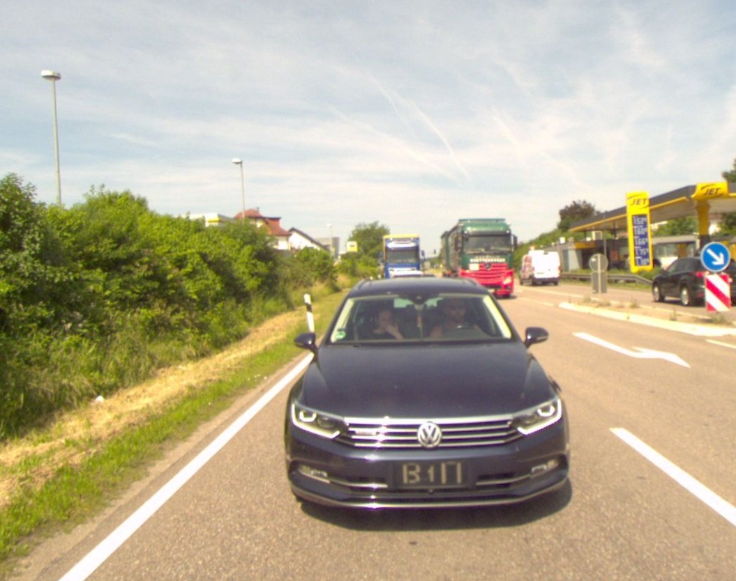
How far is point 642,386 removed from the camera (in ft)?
27.0

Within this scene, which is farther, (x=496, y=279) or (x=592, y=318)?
(x=496, y=279)

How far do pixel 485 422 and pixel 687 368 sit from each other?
23.2ft

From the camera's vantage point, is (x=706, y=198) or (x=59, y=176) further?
(x=706, y=198)

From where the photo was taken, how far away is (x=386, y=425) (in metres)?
3.68

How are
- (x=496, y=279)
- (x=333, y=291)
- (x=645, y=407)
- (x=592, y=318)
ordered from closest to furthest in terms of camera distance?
(x=645, y=407), (x=592, y=318), (x=496, y=279), (x=333, y=291)

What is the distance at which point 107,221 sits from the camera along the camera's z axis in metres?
14.8

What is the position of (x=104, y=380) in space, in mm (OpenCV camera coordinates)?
(-4424, 1527, 11190)

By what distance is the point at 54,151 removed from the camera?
23.1m

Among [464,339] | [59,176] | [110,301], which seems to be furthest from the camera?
[59,176]

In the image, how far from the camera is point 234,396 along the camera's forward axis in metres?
8.73

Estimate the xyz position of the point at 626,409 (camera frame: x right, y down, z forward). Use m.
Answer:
(2.96, 1.34, 7.05)

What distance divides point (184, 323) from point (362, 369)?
11.9m

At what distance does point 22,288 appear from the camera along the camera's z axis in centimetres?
1076

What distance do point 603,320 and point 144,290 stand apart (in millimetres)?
11888

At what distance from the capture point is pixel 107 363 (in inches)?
454

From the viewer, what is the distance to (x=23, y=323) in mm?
10706

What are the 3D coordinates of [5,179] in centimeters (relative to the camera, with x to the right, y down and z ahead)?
(-620, -193, 1139)

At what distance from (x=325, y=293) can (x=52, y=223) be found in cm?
2756

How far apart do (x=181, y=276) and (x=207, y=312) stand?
1.81 m

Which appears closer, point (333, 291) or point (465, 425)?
point (465, 425)

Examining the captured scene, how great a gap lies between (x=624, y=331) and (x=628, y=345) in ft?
7.32

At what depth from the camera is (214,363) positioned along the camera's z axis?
540 inches
